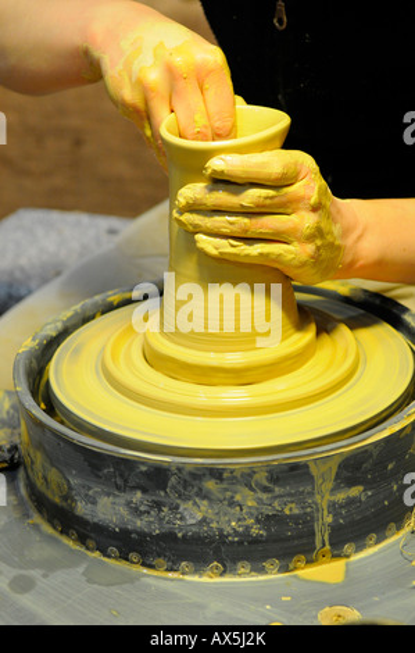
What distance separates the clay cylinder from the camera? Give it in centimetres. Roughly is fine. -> Approximately 102 cm.
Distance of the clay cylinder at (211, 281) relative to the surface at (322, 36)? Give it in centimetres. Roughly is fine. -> Approximately 40 cm.
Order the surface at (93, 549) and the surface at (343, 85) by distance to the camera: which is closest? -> The surface at (93, 549).
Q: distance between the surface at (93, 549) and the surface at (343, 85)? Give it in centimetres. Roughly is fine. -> Approximately 56 cm.
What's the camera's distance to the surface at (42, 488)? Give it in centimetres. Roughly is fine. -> Approximately 104 cm.
